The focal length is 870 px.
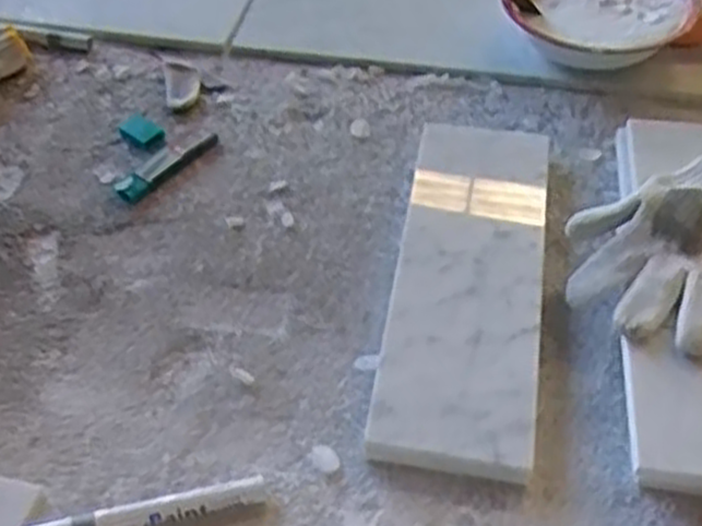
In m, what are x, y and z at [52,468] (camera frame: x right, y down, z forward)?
(-0.187, 0.129, 0.539)

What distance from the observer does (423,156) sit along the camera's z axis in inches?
27.59

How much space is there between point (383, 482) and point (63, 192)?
359 millimetres

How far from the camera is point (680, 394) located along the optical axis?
524mm

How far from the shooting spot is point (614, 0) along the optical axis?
0.765m

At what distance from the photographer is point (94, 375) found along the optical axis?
0.587 metres

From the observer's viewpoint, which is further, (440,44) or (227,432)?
(440,44)

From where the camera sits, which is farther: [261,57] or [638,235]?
[261,57]

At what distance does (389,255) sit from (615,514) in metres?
0.234

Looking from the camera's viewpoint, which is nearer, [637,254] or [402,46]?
[637,254]

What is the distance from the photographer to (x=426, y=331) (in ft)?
1.915

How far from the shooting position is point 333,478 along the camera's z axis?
0.534m

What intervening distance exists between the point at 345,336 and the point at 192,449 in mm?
129

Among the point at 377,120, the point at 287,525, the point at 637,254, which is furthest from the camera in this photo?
the point at 377,120

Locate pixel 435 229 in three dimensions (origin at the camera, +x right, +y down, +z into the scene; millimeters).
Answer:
(61, -24, 641)

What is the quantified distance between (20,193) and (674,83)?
55.6 centimetres

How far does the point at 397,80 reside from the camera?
77.5cm

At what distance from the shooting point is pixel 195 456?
1.793 ft

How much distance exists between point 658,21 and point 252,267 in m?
0.399

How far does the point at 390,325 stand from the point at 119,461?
0.197 meters

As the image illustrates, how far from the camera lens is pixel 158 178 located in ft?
2.285

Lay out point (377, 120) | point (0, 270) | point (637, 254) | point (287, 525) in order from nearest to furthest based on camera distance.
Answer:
point (287, 525)
point (637, 254)
point (0, 270)
point (377, 120)

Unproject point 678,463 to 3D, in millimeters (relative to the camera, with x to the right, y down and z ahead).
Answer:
(183, 112, 497)
